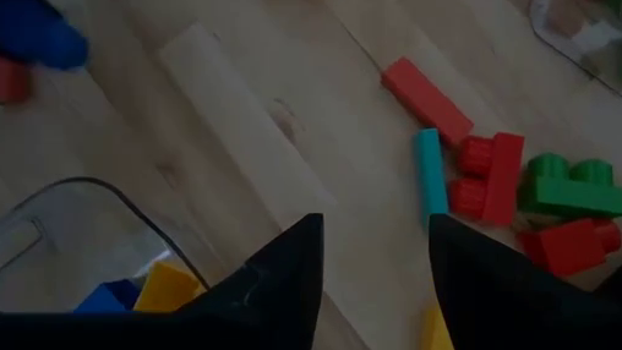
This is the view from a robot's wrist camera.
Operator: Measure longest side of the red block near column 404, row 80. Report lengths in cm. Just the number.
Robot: 7.8
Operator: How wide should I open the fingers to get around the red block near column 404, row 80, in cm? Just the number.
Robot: 2.6
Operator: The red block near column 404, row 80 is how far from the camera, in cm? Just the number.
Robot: 30.2
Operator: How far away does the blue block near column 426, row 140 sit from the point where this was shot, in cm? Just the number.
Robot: 28.3
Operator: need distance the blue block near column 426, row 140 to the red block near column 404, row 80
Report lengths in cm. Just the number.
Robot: 5.1
